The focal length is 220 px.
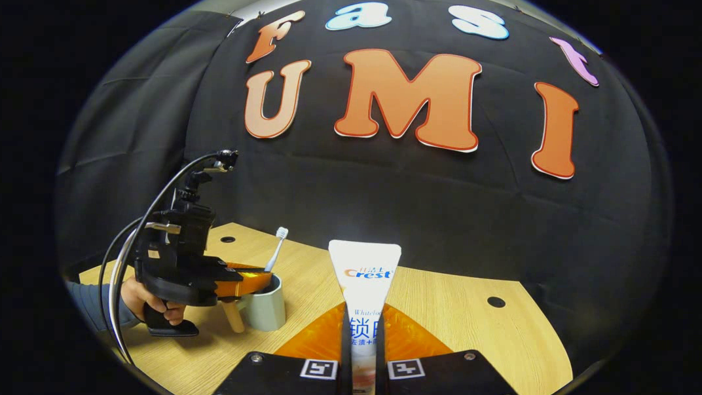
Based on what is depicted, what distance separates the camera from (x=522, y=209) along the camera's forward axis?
394 millimetres

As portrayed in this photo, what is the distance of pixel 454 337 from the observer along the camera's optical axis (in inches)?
10.51

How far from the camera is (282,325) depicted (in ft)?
0.943

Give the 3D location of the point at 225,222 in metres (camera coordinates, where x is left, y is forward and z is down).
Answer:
(0.565, 0.816, 0.114)

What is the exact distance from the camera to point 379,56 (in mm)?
460

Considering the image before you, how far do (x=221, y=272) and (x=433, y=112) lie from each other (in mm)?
541

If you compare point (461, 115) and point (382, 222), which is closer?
point (461, 115)

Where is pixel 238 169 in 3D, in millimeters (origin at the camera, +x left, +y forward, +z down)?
(455, 759, -135)

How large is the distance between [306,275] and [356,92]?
565 millimetres

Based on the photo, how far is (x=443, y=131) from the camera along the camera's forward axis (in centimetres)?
43.9

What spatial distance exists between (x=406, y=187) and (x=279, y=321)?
442 mm

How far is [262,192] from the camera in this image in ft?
2.390

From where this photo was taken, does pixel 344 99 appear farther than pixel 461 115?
Yes

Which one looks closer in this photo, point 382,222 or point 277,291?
point 277,291

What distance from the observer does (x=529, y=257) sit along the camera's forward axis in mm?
401

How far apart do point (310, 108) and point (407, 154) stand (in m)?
0.333

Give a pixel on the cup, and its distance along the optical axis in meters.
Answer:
(264,308), 0.256 meters

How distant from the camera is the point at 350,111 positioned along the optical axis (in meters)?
0.529
